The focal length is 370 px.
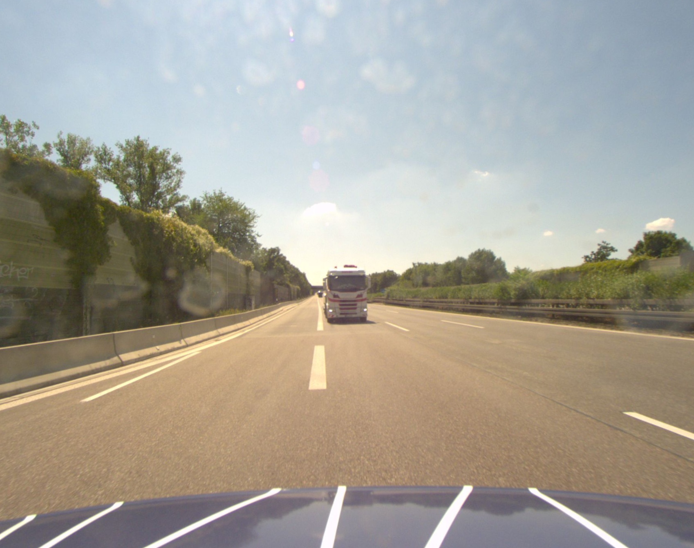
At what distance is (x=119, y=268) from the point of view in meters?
12.0

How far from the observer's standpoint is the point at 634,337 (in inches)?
485

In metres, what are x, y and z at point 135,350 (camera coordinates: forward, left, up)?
(9.94, 5.78, -2.12)

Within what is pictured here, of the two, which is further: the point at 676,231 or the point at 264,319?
the point at 676,231

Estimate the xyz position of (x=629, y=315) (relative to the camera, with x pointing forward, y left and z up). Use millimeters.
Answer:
(14136, -10653, -1592)

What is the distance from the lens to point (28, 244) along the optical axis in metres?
8.74

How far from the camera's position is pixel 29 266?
28.6ft

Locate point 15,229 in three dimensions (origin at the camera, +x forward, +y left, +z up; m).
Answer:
(8.47, 7.56, 0.99)

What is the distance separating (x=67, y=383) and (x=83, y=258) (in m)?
3.92

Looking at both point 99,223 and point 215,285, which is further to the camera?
point 215,285

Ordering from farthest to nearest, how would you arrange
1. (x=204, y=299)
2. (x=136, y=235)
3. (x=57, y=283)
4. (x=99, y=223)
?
(x=204, y=299) → (x=136, y=235) → (x=99, y=223) → (x=57, y=283)

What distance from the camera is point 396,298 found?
56572 millimetres

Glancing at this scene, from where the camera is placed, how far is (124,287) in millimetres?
12243

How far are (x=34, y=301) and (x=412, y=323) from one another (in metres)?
16.7

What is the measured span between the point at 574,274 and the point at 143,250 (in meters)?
49.6

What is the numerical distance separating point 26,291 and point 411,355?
31.4 ft

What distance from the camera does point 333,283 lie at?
80.1 ft

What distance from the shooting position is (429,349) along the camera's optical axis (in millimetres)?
11083

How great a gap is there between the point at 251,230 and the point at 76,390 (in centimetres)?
3892

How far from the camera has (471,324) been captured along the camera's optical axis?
19489 millimetres

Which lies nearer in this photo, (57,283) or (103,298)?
(57,283)

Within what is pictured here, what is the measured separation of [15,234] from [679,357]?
1504 cm

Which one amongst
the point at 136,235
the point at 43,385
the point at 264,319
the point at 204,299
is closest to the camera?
the point at 43,385
